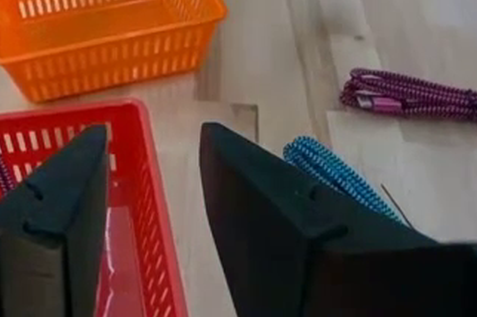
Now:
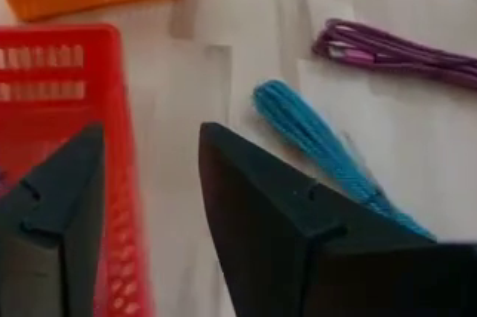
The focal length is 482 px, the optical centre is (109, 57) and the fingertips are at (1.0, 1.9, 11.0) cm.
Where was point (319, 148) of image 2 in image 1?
[348, 193]
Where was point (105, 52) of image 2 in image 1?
[133, 125]
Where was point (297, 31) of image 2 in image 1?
[323, 84]
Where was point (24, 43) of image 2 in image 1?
[54, 124]
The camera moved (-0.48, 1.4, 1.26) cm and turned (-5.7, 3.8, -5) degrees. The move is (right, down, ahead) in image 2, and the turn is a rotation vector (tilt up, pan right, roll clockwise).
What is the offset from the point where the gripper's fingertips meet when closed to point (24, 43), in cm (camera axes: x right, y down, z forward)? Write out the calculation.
Same point in image 1: (54, 124)
Lens distortion: small
Without the rotation = (54, 124) rotated by (5.7, -3.8, 5) degrees = (18, 70)
Shift in y = 70 - 43 = 27 px
Pixels from centre = 70 - 57 = 13 px
Depth = (focal length * move down - pixels from centre * move ahead) / shift = (482 * 1.4 - 13 * 1.26) / 27 = (674.8 - 16.38) / 27 = 658.42 / 27 = 24.4 cm
Right of the camera = (x - centre x) * depth / focal length = (24 - 109) * 24.4 / 482 = -4.3 cm
Down from the camera = (y - centre y) * depth / focal length = (43 - 57) * 24.4 / 482 = -0.7 cm
From the fingertips = (right, down, depth) - fingertips = (-4.3, -0.7, 24.4) - (1.0, 1.9, 11.0) = (-5.3, -2.6, 13.4) cm
Between the fingers? no
